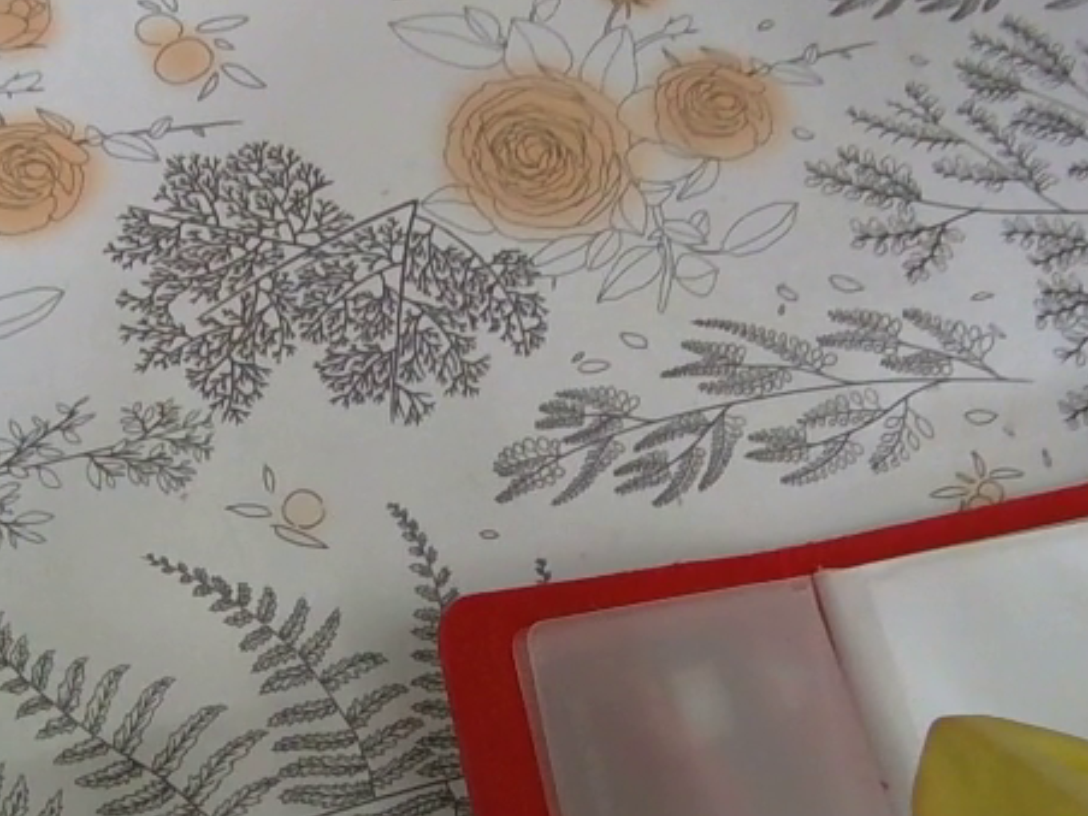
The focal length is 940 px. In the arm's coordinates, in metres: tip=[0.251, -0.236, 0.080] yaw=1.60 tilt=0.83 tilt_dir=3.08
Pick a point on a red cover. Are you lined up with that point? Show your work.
Red cover: pixel (482, 627)
Going straight down, the gripper lands at: (404, 783)
Error right in the picture ≈ 0.012 m
Error up in the picture ≈ 0.025 m
Picture right, in the arm's axes = (cos(yaw), sin(yaw)) = (cos(1.60), sin(1.60)) = (-0.029, 1.000)
Picture up, in the arm's axes = (-sin(yaw), cos(yaw)) = (-1.000, -0.029)
Move = error right × picture right + error up × picture up = 0.012 × (-0.029, 1.000) + 0.025 × (-1.000, -0.029) = (-0.025, 0.011) m
Target = tip + move = (0.251, -0.236) + (-0.025, 0.011) = (0.226, -0.225) m
Distance to move = √((-0.025)² + 0.011²) = 0.027 m
Lined up (within 0.02 m)? 0.027 ≥ 0.02, so no
